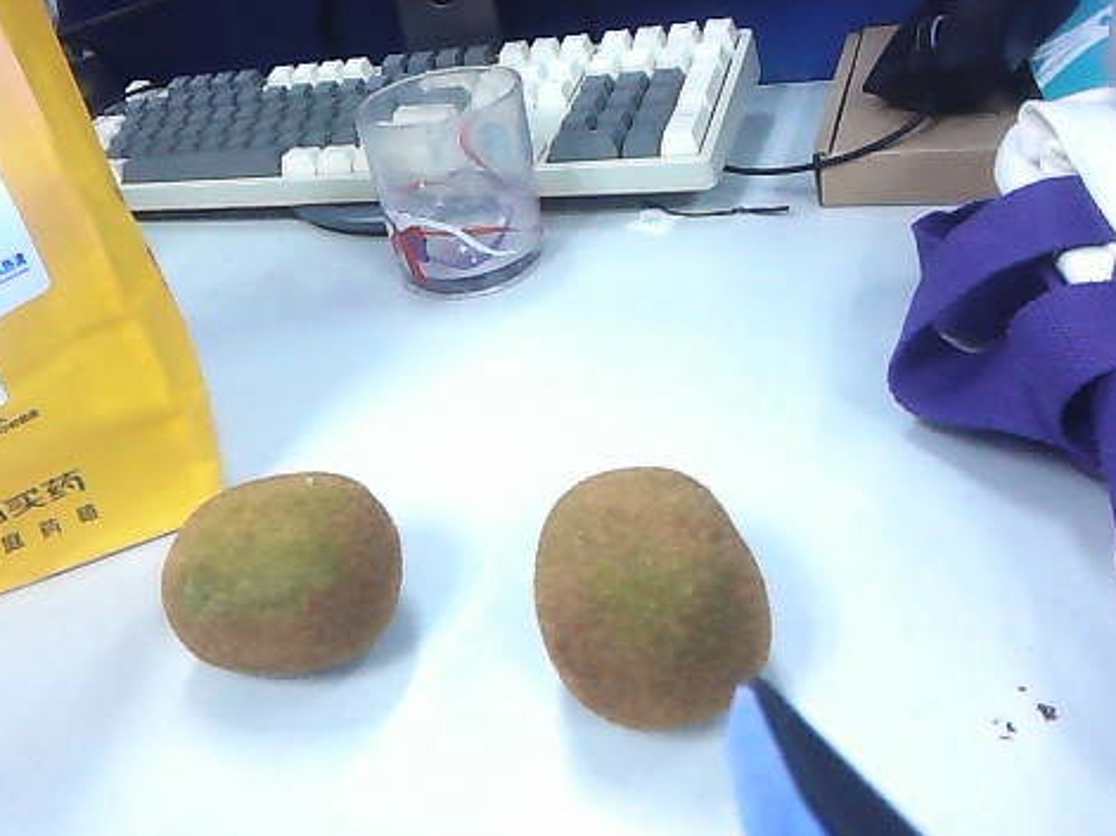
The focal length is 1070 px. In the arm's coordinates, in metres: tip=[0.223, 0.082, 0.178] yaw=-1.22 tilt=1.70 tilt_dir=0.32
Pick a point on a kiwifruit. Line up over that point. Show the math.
Kiwifruit: at (652, 607)
Where the gripper would land: below the picture
Gap right in the picture ≈ 0.036 m
Gap up in the picture ≈ 0.135 m
Picture right, in the arm's axes = (cos(yaw), sin(yaw)) = (cos(-1.22), sin(-1.22)) = (0.344, -0.939)
Picture up, in the arm's axes = (-sin(yaw), cos(yaw)) = (0.939, 0.344)
Move = gap right * picture right + gap up * picture up = 0.036 * (0.344, -0.939) + 0.135 * (0.939, 0.344) = (0.139, 0.013) m
Target = tip + move = (0.223, 0.082) + (0.139, 0.013) = (0.362, 0.095) m
Length of the move = sqrt(0.139^2 + 0.013^2) = 0.140 m
Already lined up (within 0.02 m)? 0.140 >= 0.02, so no
